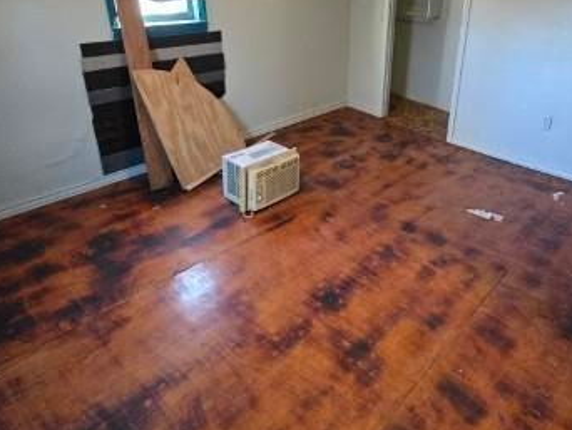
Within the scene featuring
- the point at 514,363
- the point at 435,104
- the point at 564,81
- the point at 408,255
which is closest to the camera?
the point at 514,363

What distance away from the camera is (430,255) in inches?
91.4

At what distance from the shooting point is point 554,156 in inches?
119

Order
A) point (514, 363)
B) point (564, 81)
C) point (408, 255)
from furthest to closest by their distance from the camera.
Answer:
point (564, 81)
point (408, 255)
point (514, 363)

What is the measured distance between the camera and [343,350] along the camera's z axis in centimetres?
184

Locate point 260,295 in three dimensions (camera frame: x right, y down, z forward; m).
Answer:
(-0.10, 0.35, 2.13)

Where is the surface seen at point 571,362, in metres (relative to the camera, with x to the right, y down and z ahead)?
(1.17, 0.59, 1.71)

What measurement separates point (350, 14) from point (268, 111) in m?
1.35

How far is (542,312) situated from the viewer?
193 centimetres

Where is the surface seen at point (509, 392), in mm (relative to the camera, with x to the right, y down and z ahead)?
(852, 650, 1628)

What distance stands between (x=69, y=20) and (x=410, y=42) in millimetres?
3397

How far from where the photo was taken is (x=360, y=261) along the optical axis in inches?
90.6

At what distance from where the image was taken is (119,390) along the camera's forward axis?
5.79 ft

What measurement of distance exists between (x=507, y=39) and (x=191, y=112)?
248 cm

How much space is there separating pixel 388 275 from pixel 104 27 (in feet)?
7.42

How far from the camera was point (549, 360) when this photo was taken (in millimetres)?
1725

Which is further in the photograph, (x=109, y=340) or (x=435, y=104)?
(x=435, y=104)

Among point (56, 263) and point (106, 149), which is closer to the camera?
point (56, 263)

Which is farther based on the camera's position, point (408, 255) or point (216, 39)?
point (216, 39)

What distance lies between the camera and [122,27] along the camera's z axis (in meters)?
2.64

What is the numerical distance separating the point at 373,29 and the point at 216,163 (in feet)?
6.90

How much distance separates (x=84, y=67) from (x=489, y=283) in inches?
104

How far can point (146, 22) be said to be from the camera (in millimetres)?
2809
